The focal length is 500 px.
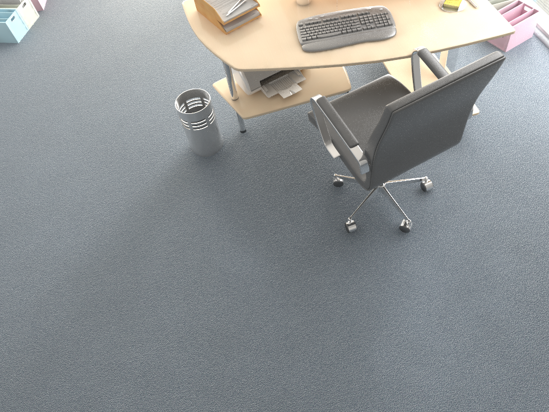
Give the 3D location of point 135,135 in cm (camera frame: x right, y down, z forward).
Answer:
(-92, -46, 327)

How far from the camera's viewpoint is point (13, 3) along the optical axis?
409 centimetres

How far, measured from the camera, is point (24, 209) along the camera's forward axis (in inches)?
119

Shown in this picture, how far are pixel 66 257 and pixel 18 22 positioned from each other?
238 cm

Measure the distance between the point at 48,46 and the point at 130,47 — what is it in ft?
2.36

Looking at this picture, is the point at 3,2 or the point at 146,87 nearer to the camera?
the point at 146,87

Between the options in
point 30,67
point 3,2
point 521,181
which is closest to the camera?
point 521,181

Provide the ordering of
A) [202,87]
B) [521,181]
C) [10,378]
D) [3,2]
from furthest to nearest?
[3,2], [202,87], [521,181], [10,378]

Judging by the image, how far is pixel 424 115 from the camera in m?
1.84

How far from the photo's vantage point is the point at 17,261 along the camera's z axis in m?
2.80

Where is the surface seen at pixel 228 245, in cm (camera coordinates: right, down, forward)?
(-25, 21, 268)

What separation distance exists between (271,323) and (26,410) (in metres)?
1.20

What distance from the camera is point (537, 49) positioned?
3.27 m

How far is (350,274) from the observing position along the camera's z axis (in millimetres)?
2498

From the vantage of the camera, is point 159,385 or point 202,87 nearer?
point 159,385

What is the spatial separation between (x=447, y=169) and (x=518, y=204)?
0.41 meters

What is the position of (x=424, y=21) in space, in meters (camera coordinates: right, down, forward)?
(0.73, -0.90, 2.42)

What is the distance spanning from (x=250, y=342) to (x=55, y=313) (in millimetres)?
1051

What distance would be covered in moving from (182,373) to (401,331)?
1.03 metres

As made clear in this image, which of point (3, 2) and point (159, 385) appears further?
point (3, 2)

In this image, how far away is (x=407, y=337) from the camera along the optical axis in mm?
2278

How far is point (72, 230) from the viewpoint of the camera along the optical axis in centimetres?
288

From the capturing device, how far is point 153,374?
2327mm
